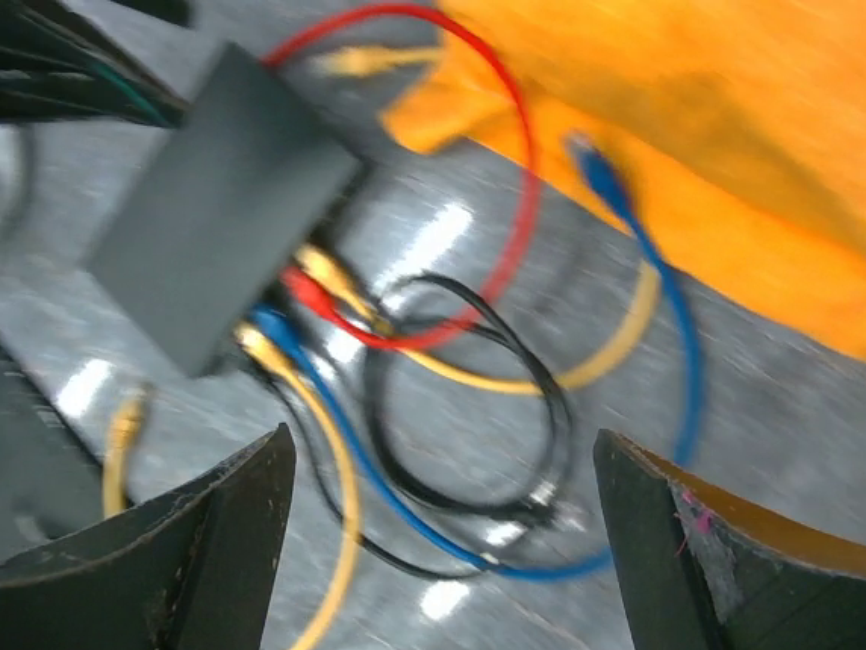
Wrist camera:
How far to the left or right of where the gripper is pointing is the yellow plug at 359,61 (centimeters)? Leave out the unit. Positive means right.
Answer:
-4.6
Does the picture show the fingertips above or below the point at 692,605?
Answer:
above
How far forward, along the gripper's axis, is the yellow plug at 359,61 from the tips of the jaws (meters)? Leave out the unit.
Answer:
0.246
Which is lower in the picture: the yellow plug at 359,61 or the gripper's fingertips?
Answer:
the gripper's fingertips
